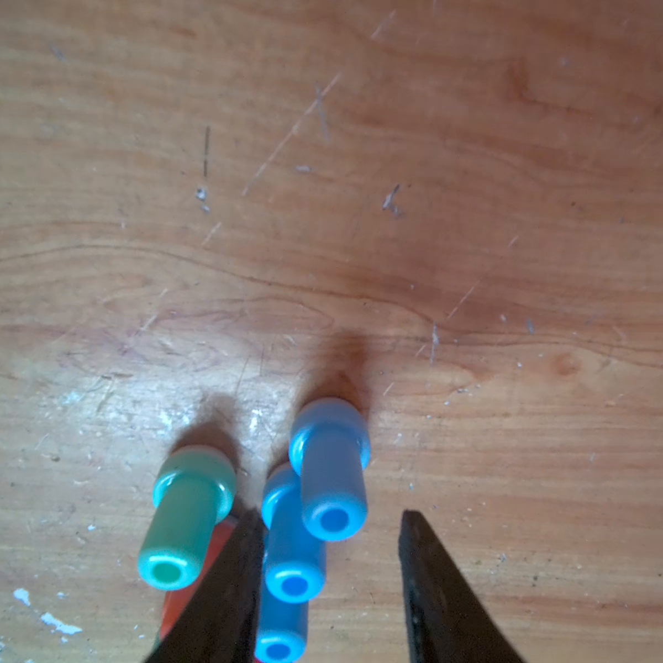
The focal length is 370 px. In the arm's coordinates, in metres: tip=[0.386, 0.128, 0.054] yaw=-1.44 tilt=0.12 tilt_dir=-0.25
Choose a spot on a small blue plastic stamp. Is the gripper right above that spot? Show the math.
Small blue plastic stamp: at (328, 440)
Where the gripper would land: (336, 528)
Gap right in the picture ≈ -0.002 m
Gap up in the picture ≈ 0.012 m
Picture right, in the arm's axes = (cos(yaw), sin(yaw)) = (cos(-1.44), sin(-1.44)) = (0.130, -0.991)
Picture up, in the arm's axes = (-sin(yaw), cos(yaw)) = (0.991, 0.130)
Move = gap right × picture right + gap up × picture up = -0.002 × (0.130, -0.991) + 0.012 × (0.991, 0.130) = (0.012, 0.004) m
Target = tip + move = (0.386, 0.128) + (0.012, 0.004) = (0.398, 0.132) m
Length of the move = √(0.012² + 0.004²) = 0.013 m
Lined up (within 0.02 m)? 0.013 < 0.02, so yes
